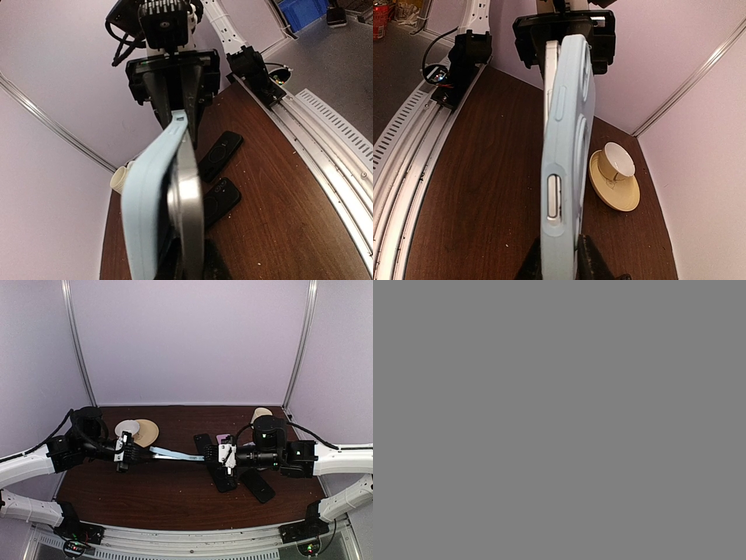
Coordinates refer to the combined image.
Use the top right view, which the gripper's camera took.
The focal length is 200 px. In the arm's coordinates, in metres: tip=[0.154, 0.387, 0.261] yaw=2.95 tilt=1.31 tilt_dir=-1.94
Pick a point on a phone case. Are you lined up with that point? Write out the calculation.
Phone case: pixel (568, 146)
Going straight down, the gripper lands at: (476, 276)
Offset right in the image ~ -0.027 m, ignoring height (the point only appears right of the landing spot because of the viewpoint)
Offset up in the image ~ 0.021 m
Image right, in the arm's axes = (cos(yaw), sin(yaw)) = (cos(2.95), sin(2.95)) = (-0.982, 0.190)
Image up, in the arm's axes = (-sin(yaw), cos(yaw)) = (-0.190, -0.982)
Move = offset right * image right + offset up * image up = -0.027 * (-0.982, 0.190) + 0.021 * (-0.190, -0.982) = (0.023, -0.026) m
Goal = tip + move = (0.154, 0.387) + (0.023, -0.026) = (0.177, 0.361) m
Length of the move = sqrt(0.023**2 + (-0.026)**2) = 0.035 m
Lined up (within 0.02 m)? 0.035 >= 0.02, so no
